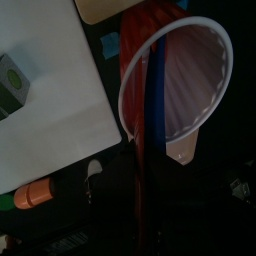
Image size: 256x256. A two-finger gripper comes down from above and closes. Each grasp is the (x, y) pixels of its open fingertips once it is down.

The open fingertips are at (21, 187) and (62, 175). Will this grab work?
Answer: No

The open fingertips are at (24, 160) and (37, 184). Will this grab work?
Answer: No

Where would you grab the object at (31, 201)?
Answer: [[14, 191], [56, 180]]

